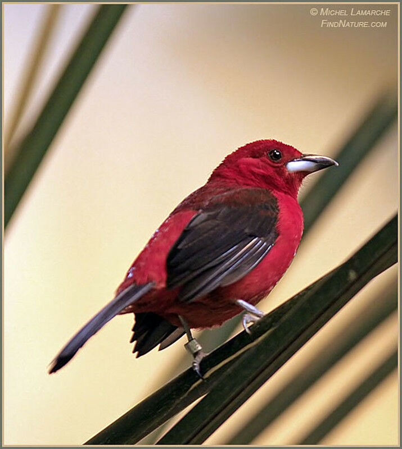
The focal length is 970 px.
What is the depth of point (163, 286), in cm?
41.3
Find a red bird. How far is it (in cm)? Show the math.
Pixel: (213, 252)
Endpoints: (54, 371), (310, 155)
Size in the image = sqrt((310 - 54)^2 + (371 - 155)^2) = 335 px
Actual size: about 15.2 cm
Depth = focal length * actual size / size in the image = 970 * 15.2 / 335 = 44.0 cm
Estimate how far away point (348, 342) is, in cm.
38.2
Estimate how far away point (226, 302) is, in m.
0.432
